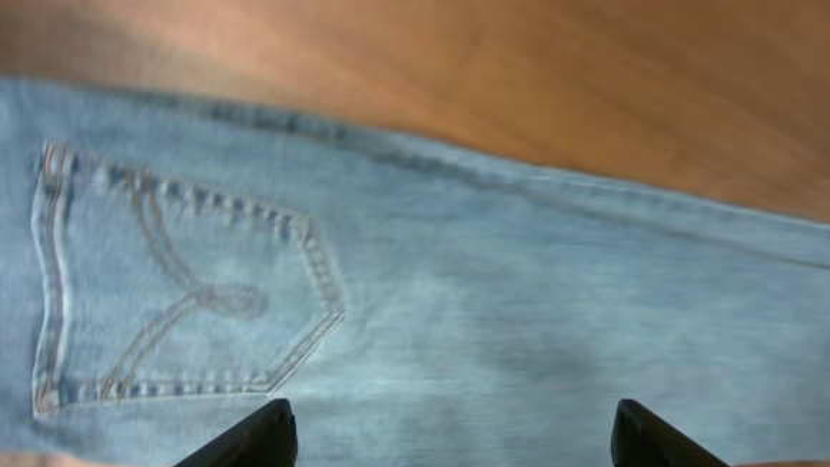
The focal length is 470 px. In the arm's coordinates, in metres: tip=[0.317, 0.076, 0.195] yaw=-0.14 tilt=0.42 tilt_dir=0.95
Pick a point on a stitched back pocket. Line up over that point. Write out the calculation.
Stitched back pocket: pixel (195, 305)
Going straight down, the gripper lands at: (391, 283)
Error right in the image ≈ -0.118 m
Error up in the image ≈ -0.012 m
Image right, in the arm's axes = (cos(yaw), sin(yaw)) = (cos(-0.14), sin(-0.14)) = (0.990, -0.140)
Image up, in the arm's axes = (-sin(yaw), cos(yaw)) = (0.140, 0.990)
Move = error right × image right + error up × image up = -0.118 × (0.990, -0.140) + (-0.012) × (0.140, 0.990) = (-0.118, 0.005) m
Goal = tip + move = (0.317, 0.076) + (-0.118, 0.005) = (0.199, 0.081) m
Distance to move = √((-0.118)² + 0.005²) = 0.118 m
Lined up already (within 0.02 m)? 0.118 ≥ 0.02, so no
